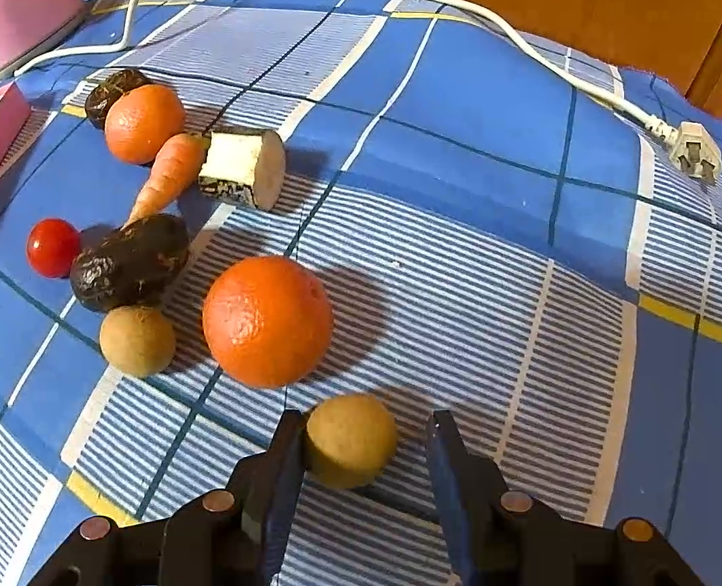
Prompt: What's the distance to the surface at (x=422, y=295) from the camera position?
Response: 0.148 m

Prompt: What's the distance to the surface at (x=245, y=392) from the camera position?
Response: 0.130 m

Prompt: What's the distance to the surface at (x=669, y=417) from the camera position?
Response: 0.123 m

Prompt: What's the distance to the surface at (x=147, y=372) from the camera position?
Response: 0.120 m

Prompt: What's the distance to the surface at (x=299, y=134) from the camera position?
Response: 0.190 m

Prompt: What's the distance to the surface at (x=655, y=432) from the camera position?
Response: 0.121 m

